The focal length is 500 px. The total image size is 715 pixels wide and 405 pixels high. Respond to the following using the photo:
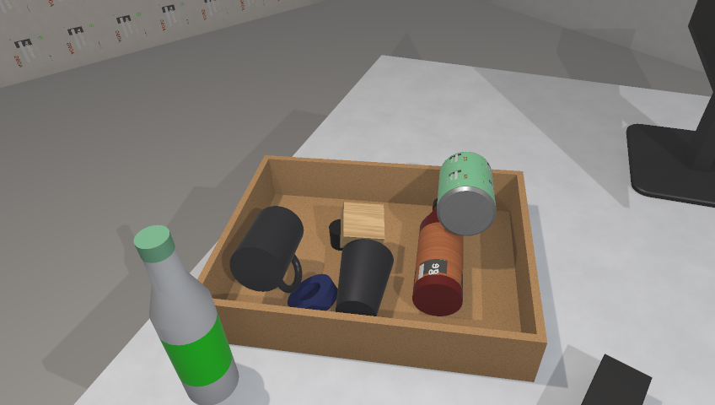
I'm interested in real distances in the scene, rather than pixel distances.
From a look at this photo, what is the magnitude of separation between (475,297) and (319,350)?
0.707ft

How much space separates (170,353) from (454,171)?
402mm

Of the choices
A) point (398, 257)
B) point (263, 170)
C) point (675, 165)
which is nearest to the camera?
point (398, 257)

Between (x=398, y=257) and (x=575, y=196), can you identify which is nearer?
(x=398, y=257)

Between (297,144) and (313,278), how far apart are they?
198.6 centimetres

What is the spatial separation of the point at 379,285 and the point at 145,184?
2.053m

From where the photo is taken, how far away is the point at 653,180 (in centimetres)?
81.0

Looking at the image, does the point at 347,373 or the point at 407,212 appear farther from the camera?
the point at 407,212

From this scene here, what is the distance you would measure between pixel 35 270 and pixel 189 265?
2.001 feet

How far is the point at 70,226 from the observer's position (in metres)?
2.156

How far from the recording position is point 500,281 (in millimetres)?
670

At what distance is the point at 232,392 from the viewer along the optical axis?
1.853 feet

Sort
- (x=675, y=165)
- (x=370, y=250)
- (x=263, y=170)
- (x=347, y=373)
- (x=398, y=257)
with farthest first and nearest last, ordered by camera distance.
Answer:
(x=675, y=165), (x=263, y=170), (x=398, y=257), (x=370, y=250), (x=347, y=373)

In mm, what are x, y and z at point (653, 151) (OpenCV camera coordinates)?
(518, -89, 873)

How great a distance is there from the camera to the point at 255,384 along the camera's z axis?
572mm

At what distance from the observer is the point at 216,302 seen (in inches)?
22.49

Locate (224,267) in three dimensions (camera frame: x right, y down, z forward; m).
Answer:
(-0.174, 0.085, 0.654)

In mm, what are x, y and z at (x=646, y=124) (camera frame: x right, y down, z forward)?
(557, -150, 960)

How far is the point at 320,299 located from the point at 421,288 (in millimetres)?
122

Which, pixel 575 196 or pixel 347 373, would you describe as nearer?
pixel 347 373

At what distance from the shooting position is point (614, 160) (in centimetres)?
87.4

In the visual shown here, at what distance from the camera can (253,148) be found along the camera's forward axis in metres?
2.567

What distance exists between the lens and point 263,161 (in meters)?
0.786
